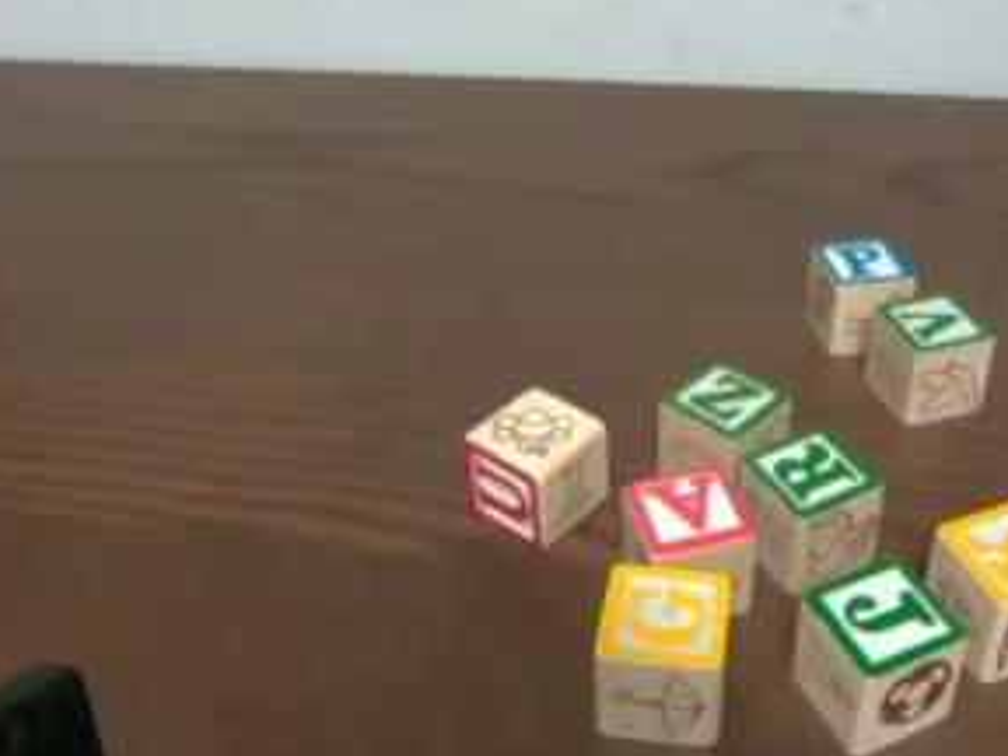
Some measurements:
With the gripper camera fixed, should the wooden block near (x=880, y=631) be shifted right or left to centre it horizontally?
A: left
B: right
A

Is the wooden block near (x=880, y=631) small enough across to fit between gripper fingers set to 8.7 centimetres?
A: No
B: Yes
B

